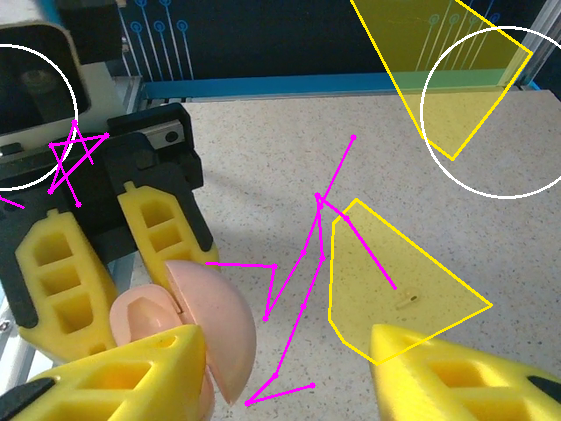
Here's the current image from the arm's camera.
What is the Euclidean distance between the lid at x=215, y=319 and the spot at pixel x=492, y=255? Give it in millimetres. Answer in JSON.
{"value_mm": 424}
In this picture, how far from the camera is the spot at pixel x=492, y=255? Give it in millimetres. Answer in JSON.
{"value_mm": 418}
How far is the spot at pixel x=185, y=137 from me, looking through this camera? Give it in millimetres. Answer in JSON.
{"value_mm": 163}
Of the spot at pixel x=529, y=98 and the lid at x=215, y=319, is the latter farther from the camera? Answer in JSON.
{"value": false}
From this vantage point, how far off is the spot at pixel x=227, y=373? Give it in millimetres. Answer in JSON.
{"value_mm": 96}
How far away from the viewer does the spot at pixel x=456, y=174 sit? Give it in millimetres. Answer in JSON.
{"value_mm": 496}
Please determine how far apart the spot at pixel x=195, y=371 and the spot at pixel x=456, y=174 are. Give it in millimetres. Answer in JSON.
{"value_mm": 505}
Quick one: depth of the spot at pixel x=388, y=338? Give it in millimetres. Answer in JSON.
{"value_mm": 80}
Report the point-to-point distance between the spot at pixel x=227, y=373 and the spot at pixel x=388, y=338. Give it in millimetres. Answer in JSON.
{"value_mm": 46}
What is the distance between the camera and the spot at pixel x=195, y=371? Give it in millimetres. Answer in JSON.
{"value_mm": 84}
